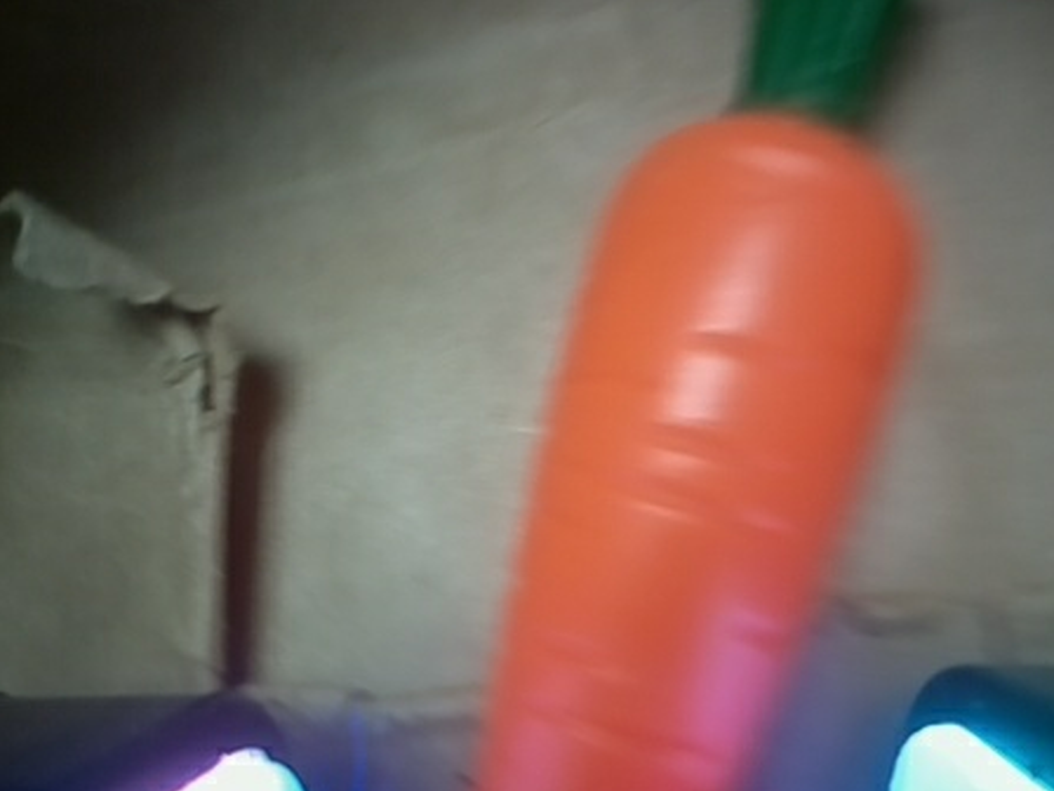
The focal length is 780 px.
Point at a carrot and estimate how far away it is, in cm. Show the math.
Pixel: (751, 274)
Opposite edges: (550, 420), (849, 503)
Size in pixels = √((849 − 550)² + (503 − 420)²) = 310 px
Physical size ≈ 2.5 cm
Distance from the camera = focal length × physical size ÷ size in pixels = 780 × 2.5 ÷ 310 = 6.3 cm
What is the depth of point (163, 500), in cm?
8.0
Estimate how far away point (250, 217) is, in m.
0.085
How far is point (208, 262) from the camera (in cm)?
8.5
